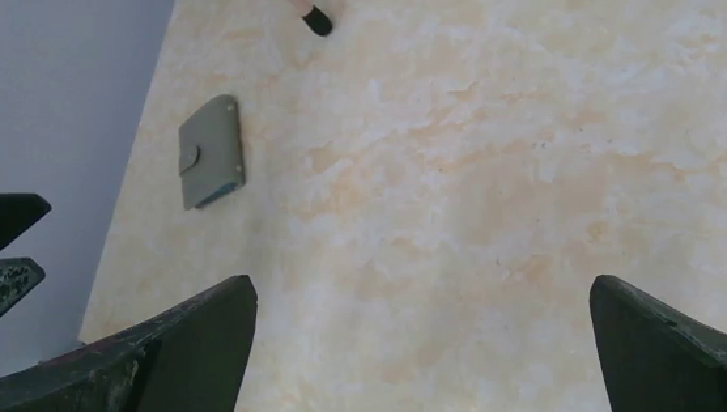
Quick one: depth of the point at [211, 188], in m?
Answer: The camera is 0.586 m from the point at [211, 188].
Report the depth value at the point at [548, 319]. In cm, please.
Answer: About 35.9 cm from the camera.
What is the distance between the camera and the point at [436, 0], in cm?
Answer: The point at [436, 0] sits about 48.4 cm away.
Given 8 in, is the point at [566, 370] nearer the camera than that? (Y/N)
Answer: N
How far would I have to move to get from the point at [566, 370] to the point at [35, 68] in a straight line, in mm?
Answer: About 668 mm apart.
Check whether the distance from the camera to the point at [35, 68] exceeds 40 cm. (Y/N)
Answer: Y
